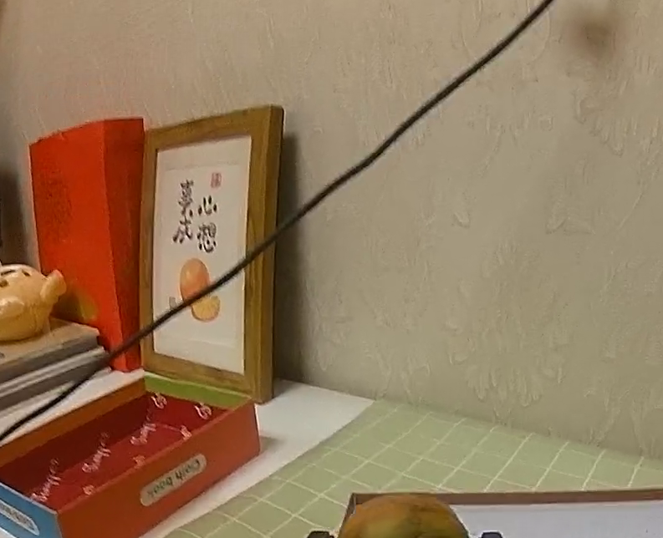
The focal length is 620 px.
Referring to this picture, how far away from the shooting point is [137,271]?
34.10 inches

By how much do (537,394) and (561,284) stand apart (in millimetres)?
117

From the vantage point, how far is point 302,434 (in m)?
0.624

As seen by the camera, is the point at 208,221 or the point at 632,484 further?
the point at 208,221

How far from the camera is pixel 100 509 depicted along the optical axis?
42.4cm

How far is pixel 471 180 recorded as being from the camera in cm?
60.3

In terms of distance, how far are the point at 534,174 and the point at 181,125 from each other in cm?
46.4

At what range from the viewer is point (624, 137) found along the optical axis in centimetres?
50.2

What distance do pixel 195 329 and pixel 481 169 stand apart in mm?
411

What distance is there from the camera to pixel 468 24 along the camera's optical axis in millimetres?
574

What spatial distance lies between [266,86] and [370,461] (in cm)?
46.2

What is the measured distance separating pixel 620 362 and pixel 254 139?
460 mm

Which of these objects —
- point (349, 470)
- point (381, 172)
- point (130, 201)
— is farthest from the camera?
point (130, 201)

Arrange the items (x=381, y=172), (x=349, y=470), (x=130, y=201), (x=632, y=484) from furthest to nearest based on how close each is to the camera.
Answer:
(x=130, y=201), (x=381, y=172), (x=349, y=470), (x=632, y=484)

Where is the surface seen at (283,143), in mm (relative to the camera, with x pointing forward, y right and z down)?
(740, -59, -152)

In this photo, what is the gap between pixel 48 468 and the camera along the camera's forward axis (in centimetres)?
55.6

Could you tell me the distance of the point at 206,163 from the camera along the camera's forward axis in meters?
0.765

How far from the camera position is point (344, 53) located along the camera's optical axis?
667mm

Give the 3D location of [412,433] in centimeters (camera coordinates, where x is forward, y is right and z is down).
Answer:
(59.1, 7.9, 16.1)

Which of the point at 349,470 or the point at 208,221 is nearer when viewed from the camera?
the point at 349,470

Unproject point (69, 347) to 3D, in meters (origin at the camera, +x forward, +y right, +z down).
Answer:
(0.834, -0.376, 0.096)

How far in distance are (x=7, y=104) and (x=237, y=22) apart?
2.446ft

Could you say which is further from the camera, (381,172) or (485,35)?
(381,172)
